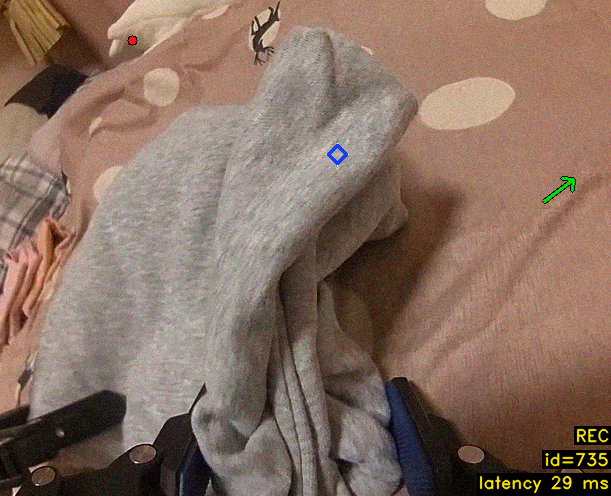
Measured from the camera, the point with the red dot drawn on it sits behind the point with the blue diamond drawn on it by 459mm.
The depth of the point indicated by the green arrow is 119mm.
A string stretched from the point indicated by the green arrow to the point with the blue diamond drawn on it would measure 107mm.
